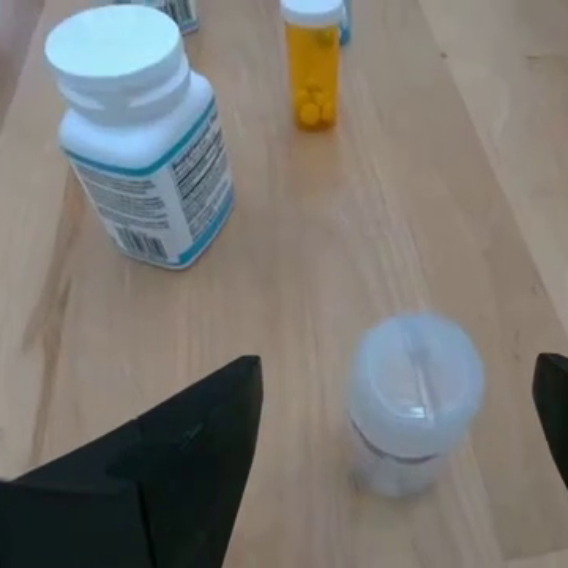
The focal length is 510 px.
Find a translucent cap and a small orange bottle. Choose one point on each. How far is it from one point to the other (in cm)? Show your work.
Translucent cap: at (417, 368), depth ≈ 12.3 cm
Small orange bottle: at (316, 63), depth ≈ 22.8 cm
Offset in the image plane ≈ 12.3 cm
Depth offset = 22.8 - 12.3 = 10.5 cm
Distance = √(offset in the image plane² + depth offset²) = √(12.3² + 10.5²) = 16.2 cm
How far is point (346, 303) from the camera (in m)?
0.20
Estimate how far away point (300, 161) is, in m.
0.24
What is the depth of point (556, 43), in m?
0.31
